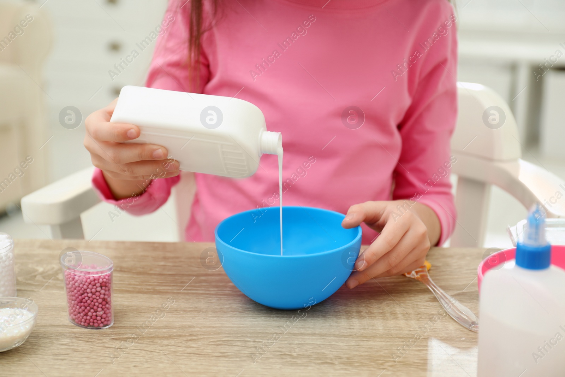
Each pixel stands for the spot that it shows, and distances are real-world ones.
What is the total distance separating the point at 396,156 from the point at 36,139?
1.89 m

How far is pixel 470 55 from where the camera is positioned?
10.3ft

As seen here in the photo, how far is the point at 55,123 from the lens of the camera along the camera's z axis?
3.55m

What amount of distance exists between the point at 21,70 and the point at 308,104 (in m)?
1.88

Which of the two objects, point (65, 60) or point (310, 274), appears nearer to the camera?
point (310, 274)

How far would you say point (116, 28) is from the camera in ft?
10.8

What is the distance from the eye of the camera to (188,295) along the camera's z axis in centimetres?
58

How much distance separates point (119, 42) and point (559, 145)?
110 inches

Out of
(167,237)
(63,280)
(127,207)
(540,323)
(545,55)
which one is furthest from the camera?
(545,55)

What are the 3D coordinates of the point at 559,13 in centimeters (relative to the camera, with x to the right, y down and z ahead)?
(175, -110, 318)

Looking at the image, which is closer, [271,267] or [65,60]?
[271,267]

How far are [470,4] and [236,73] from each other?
120 inches

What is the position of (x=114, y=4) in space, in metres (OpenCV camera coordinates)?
(-1.08, -1.18, 3.22)

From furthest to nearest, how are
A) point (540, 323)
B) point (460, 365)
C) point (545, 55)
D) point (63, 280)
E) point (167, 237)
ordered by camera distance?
point (545, 55) > point (167, 237) > point (63, 280) > point (460, 365) > point (540, 323)

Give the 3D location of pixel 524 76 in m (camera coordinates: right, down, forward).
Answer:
(1.47, -0.68, 3.05)

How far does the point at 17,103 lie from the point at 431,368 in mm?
2166

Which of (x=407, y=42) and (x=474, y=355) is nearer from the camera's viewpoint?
(x=474, y=355)

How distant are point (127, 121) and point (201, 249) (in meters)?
0.24

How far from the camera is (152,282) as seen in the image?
23.9 inches

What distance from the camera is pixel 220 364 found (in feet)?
1.50

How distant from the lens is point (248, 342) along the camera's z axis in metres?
0.49

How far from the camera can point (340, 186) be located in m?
0.81

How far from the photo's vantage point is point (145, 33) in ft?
10.7
